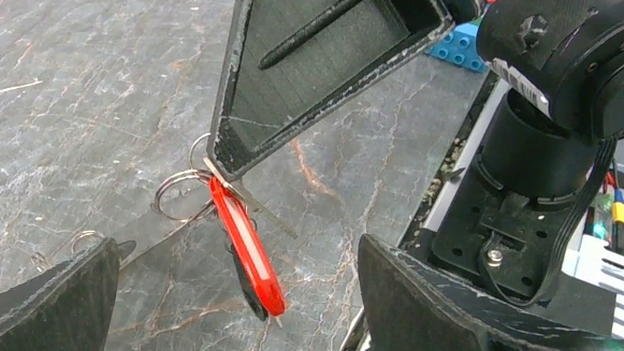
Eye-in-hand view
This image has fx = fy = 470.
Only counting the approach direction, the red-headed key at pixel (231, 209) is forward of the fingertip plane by 0.011 m.
